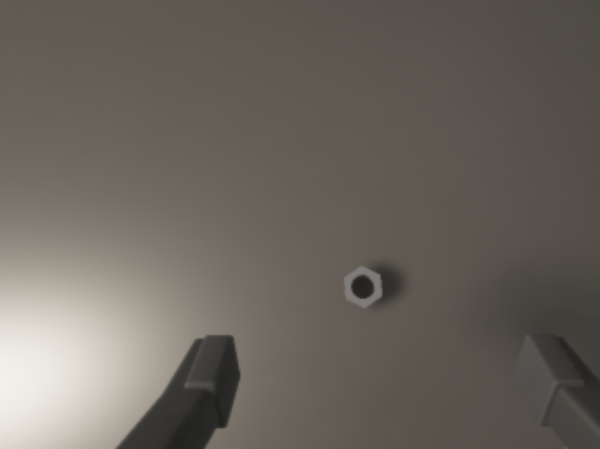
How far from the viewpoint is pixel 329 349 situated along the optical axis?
17.2cm

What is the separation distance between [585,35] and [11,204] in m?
0.304

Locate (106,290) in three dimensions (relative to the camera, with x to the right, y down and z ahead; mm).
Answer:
(-89, 32, 196)

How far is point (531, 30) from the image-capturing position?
19.1 cm

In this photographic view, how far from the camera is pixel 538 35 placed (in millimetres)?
190

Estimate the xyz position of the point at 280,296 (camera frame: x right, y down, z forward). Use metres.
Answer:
(-0.007, 0.033, 0.181)

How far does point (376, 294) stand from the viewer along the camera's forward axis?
166mm

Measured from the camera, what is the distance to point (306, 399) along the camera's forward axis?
0.554 feet

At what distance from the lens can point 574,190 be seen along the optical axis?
6.66 inches

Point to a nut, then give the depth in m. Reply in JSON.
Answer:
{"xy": [357, 275], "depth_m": 0.169}

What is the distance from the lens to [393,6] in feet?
0.680

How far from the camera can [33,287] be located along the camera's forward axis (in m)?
0.202
